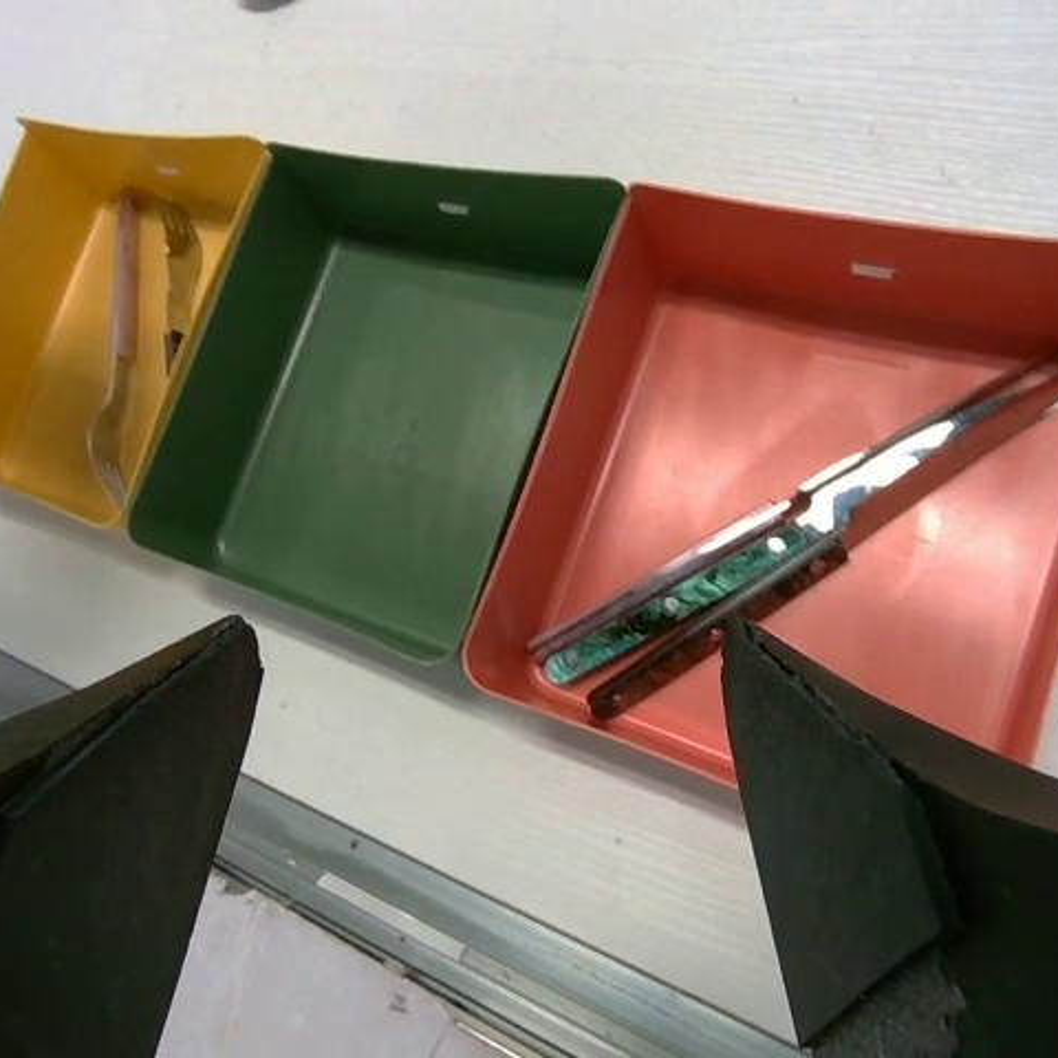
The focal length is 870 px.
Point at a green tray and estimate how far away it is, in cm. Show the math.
Position in the image: (344, 450)
Edges: (287, 600), (447, 170)
Size in the image = √((447 − 287)² + (600 − 170)²) = 459 px
True size ≈ 21.1 cm
Distance = focal length × true size ÷ size in the image = 870 × 21.1 ÷ 459 = 40.0 cm
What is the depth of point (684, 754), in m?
0.33
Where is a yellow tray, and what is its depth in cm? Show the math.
Position in the image: (12, 391)
Edges: (11, 487), (150, 137)
Size in the image = √((150 − 11)² + (487 − 137)²) = 377 px
True size ≈ 21.9 cm
Distance = focal length × true size ÷ size in the image = 870 × 21.9 ÷ 377 = 50.5 cm
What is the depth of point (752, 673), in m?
0.13
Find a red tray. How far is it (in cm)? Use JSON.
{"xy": [757, 342], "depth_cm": 36.0}
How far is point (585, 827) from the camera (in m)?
0.34
